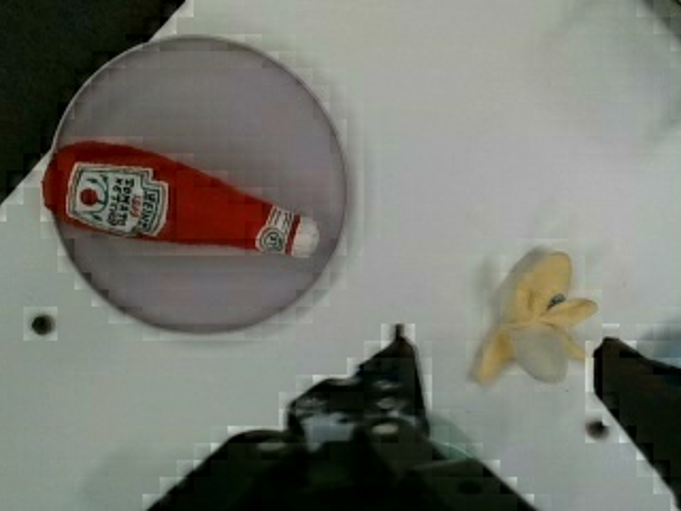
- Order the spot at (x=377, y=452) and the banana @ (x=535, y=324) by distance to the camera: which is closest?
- The spot at (x=377, y=452)
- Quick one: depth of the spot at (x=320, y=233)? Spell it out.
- Fifty-six centimetres
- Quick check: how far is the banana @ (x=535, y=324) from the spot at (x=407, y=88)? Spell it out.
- Twenty-three centimetres
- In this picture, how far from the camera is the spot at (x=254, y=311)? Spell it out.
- Fifty-six centimetres
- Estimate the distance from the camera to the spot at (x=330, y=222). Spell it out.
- Fifty-six centimetres
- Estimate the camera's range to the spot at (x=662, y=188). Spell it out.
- Fifty-five centimetres
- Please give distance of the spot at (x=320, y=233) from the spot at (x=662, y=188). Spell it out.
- Thirty centimetres
